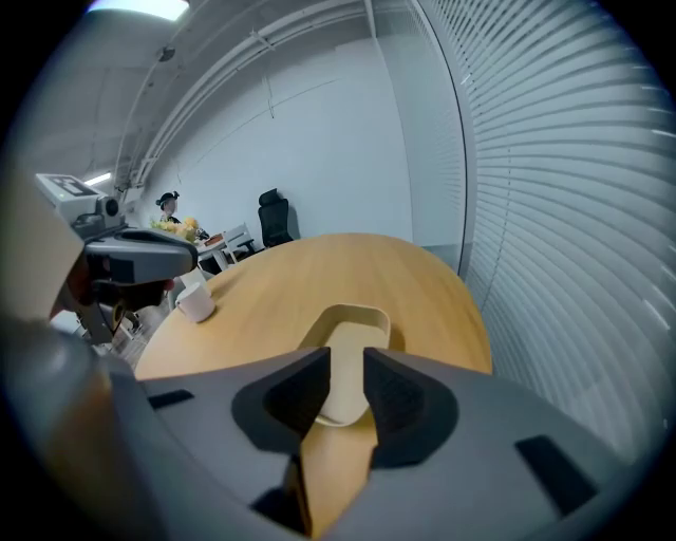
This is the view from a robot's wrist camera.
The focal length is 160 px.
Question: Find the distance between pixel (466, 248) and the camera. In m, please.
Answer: Around 0.458 m.

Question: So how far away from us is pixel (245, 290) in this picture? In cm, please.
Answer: Around 49.6 cm.

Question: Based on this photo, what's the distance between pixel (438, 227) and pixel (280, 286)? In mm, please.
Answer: Around 771 mm.

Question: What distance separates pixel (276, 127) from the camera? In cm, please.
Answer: Around 142.7 cm.

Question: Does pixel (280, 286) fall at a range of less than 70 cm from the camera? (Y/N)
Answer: Y.

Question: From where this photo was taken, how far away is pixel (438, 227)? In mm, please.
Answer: Around 717 mm.

